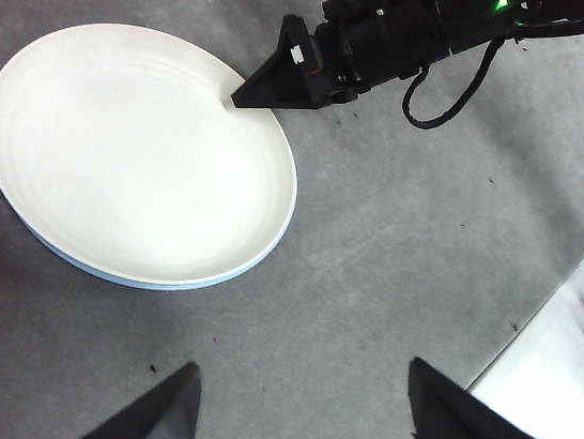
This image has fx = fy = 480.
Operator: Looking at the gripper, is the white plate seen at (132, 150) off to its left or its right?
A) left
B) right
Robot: A
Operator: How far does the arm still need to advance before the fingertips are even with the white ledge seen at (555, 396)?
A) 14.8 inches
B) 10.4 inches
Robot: B
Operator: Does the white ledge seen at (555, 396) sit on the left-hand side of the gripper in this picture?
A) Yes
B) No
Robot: B
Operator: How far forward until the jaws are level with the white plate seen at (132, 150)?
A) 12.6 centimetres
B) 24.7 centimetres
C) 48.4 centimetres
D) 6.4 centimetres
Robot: B
